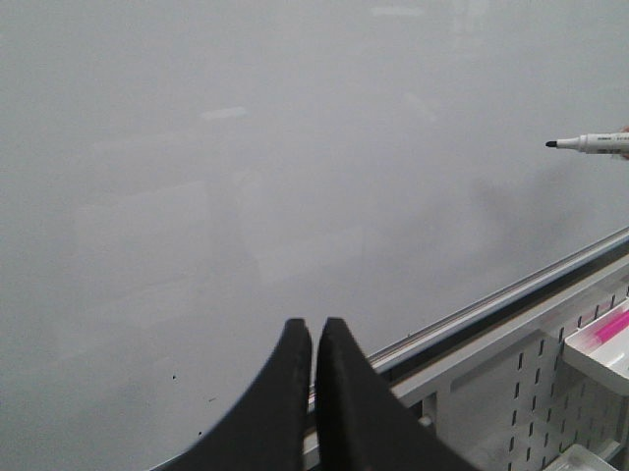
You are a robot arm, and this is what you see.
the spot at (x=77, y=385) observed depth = 27.3 cm
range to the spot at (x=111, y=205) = 25.8 cm
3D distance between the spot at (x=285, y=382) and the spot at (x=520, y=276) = 47.0 cm
